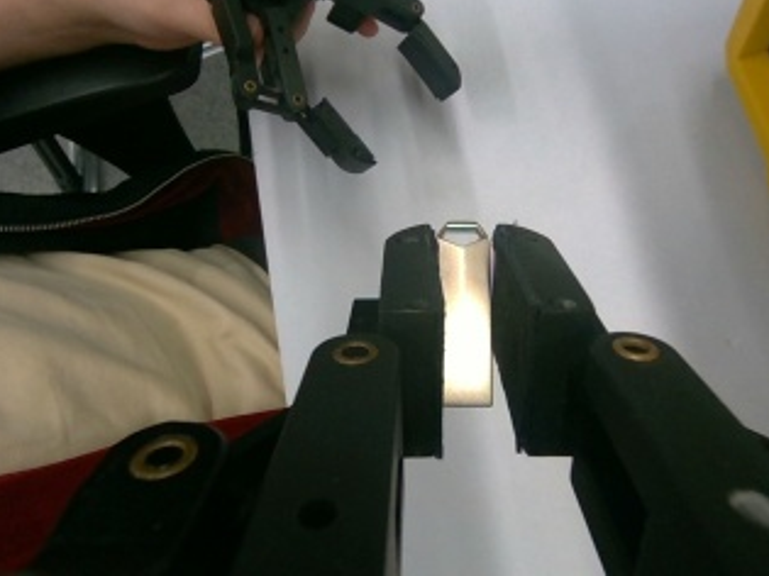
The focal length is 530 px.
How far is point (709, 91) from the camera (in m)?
0.299
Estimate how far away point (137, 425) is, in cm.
32.3
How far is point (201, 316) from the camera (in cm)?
38.7
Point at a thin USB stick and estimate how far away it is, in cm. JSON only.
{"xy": [467, 320], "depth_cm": 9.6}
